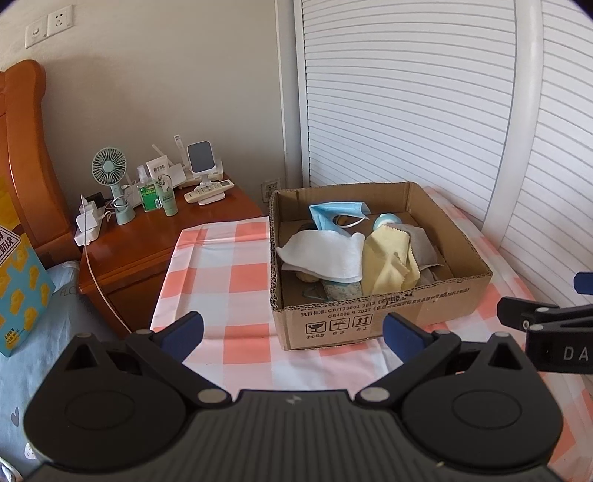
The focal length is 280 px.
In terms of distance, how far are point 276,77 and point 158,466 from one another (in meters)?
1.054

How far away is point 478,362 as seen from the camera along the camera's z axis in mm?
64

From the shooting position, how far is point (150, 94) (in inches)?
26.84

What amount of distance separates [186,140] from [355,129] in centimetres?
55.0

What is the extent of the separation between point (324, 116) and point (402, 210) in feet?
1.727

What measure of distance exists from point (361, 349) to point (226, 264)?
0.242m

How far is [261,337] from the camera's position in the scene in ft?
1.044

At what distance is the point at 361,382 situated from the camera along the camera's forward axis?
26.3cm

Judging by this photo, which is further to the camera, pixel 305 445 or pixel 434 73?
pixel 434 73

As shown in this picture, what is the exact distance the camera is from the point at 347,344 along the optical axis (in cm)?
30.0

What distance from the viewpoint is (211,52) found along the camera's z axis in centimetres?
70.2

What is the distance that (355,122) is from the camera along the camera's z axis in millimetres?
732

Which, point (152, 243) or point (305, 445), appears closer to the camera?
point (305, 445)

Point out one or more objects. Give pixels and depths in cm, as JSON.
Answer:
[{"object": "red-and-white checked cloth", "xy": [222, 267], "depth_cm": 41.9}, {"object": "white towel", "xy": [326, 256], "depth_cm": 35.4}, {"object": "yellow cloth", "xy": [386, 263], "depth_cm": 33.3}, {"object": "small fan", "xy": [109, 174], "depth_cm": 59.4}, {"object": "cardboard box", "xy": [374, 319], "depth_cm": 27.4}, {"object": "blue face mask", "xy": [334, 215], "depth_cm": 43.7}]

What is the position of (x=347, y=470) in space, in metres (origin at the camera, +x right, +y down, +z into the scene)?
(0.010, 0.040, 0.037)

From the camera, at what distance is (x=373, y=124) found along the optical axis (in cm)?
67.2

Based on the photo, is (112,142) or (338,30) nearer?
(338,30)

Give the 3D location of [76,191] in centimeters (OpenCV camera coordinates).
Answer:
(-71.8, -19.0, 69.1)
